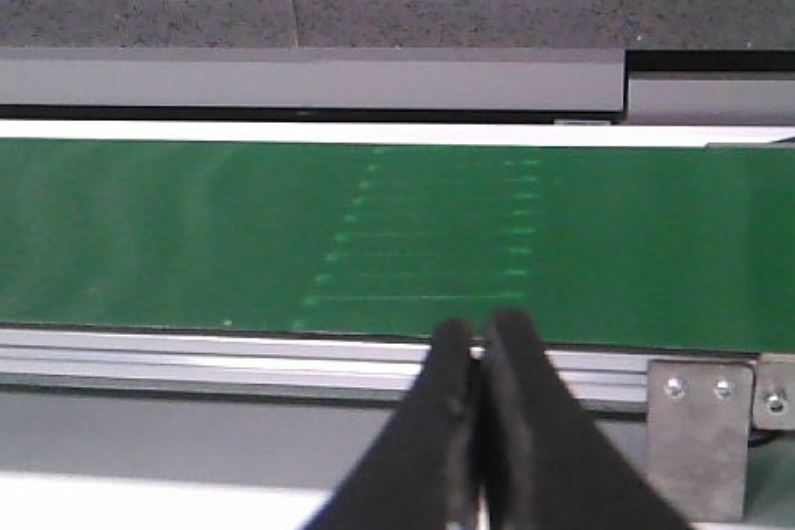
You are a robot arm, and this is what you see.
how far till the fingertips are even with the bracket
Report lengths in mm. It's 144 mm.
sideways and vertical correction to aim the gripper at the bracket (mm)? 69 mm to the right and 109 mm down.
